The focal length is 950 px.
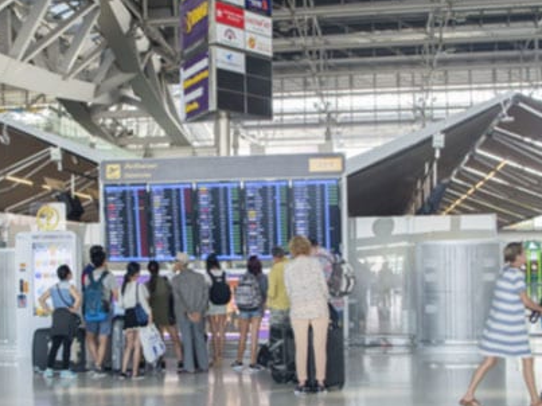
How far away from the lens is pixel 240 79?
16.9 m

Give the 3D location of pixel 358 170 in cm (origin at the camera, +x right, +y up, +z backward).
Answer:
(121, 46, -1325)

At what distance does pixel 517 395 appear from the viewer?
28.1 ft

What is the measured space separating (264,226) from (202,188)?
3.33ft

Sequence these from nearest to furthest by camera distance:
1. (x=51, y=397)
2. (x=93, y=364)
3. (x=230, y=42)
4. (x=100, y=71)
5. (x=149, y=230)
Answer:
(x=51, y=397), (x=93, y=364), (x=149, y=230), (x=230, y=42), (x=100, y=71)

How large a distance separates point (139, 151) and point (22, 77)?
16.2 meters

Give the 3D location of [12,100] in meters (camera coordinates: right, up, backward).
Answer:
(-12.87, 5.14, -46.56)

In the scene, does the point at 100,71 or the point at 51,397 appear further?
the point at 100,71

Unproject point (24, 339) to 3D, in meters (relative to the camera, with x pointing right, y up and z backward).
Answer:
(-3.19, -1.77, -12.10)

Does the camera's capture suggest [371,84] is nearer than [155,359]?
No

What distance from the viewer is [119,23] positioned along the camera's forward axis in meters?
25.5

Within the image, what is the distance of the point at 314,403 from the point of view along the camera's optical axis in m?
8.19

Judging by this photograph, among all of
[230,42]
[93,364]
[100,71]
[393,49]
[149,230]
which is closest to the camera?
[93,364]

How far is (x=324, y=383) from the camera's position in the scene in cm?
886

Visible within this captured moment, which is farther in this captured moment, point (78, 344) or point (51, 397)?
point (78, 344)

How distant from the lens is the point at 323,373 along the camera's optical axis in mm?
8658

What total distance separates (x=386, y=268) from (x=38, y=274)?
485 cm

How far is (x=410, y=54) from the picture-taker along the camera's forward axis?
39.6 meters

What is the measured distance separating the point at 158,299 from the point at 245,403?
2783 millimetres

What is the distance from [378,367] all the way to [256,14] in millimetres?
8399

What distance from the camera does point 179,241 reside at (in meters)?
13.5

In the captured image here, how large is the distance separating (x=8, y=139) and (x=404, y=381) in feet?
24.0

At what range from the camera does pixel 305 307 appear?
28.2 ft
